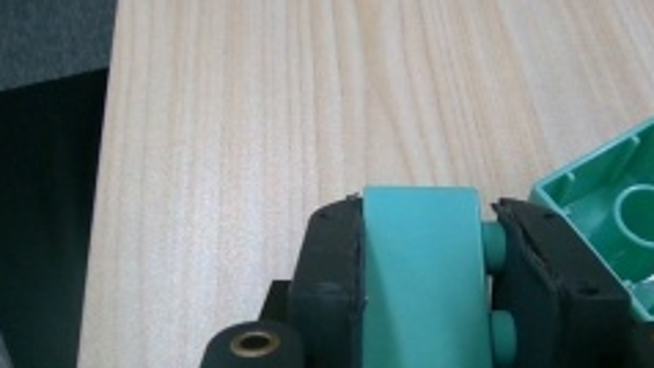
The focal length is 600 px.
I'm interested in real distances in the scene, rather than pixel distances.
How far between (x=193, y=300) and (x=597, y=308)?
0.084m

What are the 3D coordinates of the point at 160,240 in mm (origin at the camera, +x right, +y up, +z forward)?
(-36, -12, 134)

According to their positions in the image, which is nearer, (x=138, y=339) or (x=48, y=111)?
(x=138, y=339)

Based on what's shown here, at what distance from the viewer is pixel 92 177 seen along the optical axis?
226 millimetres

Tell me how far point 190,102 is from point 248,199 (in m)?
0.033

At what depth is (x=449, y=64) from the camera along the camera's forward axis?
153 mm

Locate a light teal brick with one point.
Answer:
(421,292)

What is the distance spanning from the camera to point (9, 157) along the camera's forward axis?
0.231 m

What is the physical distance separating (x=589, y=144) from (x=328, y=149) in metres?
0.062

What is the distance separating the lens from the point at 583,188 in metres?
0.115

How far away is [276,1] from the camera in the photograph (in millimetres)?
170

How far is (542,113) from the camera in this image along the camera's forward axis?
0.143 m

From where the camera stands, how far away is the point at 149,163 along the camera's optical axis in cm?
14.5

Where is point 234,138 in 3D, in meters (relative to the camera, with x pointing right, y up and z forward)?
(-0.022, 0.011, 0.147)

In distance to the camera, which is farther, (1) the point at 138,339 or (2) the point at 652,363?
(1) the point at 138,339

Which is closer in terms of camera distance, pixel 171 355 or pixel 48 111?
pixel 171 355

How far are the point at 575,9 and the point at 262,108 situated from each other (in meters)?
0.089

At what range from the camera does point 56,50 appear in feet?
3.400
